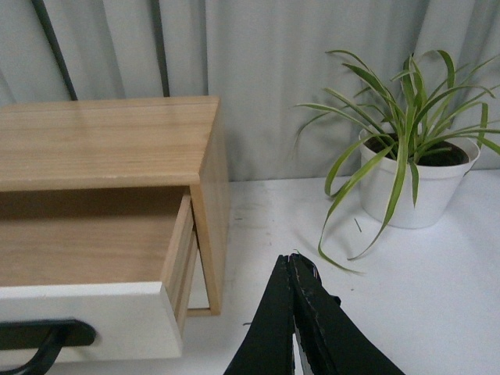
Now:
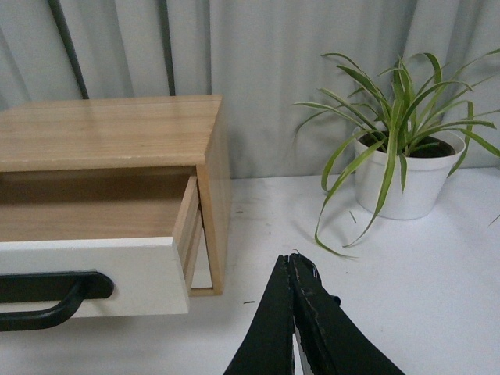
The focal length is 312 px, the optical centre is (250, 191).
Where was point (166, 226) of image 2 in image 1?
[157, 249]
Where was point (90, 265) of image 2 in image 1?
[67, 313]
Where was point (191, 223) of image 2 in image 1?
[185, 250]
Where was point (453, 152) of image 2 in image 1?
[466, 159]
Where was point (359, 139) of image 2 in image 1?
[365, 142]
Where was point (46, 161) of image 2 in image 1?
[24, 180]
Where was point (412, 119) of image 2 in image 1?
[423, 123]
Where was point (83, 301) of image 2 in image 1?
[62, 348]
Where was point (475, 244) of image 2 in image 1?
[488, 257]
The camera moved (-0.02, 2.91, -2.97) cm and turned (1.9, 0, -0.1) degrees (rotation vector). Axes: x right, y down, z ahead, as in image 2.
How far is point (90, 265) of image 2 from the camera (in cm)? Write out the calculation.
Same point in image 1: (67, 313)
Lens distortion: small
Corrected for the turn = (67, 313) rotated by (-1.9, 0, 0.1) degrees = (64, 325)
Parallax in y = 325 - 265 = 60 px
Pixels from centre = 325 - 191 = 134 px
Depth = (focal length · move down - pixels from centre · move ahead) / parallax = (312 · 2.91 - 134 · (-2.97)) / 60 = (907.92 - (-397.98)) / 60 = 1305.9 / 60 = 21.8 cm
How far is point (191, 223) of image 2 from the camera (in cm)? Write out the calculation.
Same point in image 1: (185, 250)
Lens distortion: small
Corrected for the turn = (185, 250) rotated by (-1.9, 0, 0.1) degrees = (184, 261)
Parallax in y = 261 - 223 = 38 px
Pixels from centre = 261 - 191 = 70 px
Depth = (focal length · move down - pixels from centre · move ahead) / parallax = (312 · 2.91 - 70 · (-2.97)) / 38 = (907.92 - (-207.9)) / 38 = 1115.82 / 38 = 29.4 cm
